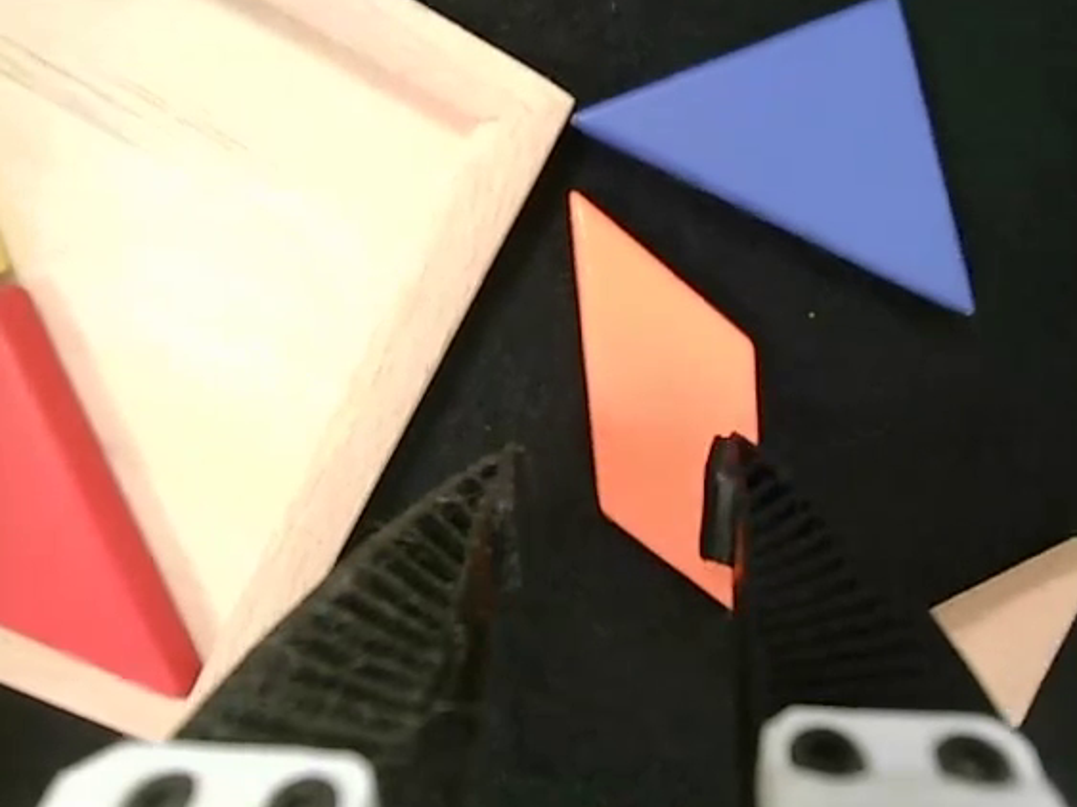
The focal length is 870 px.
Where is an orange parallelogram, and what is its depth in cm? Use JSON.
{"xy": [662, 383], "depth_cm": 13.6}
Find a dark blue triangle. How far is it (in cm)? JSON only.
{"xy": [804, 132], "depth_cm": 12.5}
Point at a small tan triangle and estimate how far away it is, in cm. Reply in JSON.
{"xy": [1024, 620], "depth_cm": 14.5}
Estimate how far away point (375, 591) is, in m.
0.097
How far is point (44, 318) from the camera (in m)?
0.131
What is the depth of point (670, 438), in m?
0.138
